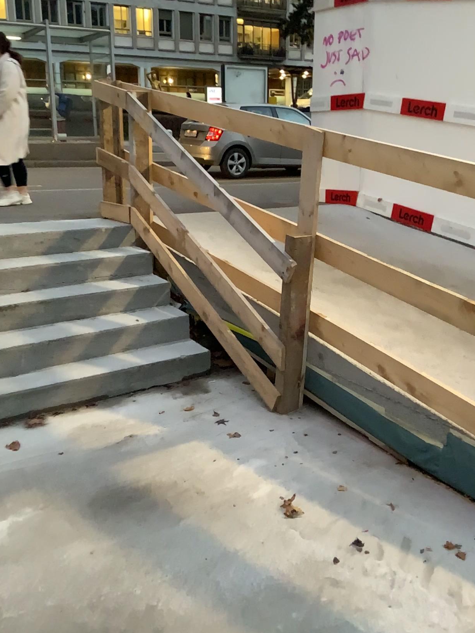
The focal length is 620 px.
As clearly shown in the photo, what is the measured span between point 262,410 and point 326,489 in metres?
0.82

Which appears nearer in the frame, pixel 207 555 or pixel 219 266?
pixel 207 555

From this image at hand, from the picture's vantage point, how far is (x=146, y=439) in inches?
124

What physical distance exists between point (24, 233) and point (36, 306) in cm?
78

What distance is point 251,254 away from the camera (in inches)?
175

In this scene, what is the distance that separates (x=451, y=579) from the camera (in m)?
2.15

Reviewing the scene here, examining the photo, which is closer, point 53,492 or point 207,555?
point 207,555

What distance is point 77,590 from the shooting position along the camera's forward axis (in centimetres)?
214

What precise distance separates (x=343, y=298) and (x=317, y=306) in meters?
0.23

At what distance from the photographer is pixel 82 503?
2.63 m

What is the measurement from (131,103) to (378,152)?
2.18 meters

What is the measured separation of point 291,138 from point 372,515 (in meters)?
1.84

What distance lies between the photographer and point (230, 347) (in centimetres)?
371

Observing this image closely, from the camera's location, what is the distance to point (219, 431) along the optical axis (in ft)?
10.6

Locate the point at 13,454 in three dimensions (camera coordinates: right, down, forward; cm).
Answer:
(-108, 66, 302)

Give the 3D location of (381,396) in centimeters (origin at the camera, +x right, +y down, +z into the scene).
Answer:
(69, 38, 295)

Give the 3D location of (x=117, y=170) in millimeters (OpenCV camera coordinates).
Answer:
(-901, -1099, 4600)

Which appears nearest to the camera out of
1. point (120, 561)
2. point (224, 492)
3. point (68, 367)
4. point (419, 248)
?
point (120, 561)

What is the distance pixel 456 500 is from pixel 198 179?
2229 mm

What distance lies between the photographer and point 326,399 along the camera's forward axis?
3.30 m

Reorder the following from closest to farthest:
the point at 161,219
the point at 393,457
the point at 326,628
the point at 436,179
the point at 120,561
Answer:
the point at 326,628 → the point at 120,561 → the point at 436,179 → the point at 393,457 → the point at 161,219

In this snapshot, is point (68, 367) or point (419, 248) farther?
point (419, 248)

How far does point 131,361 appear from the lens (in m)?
3.77
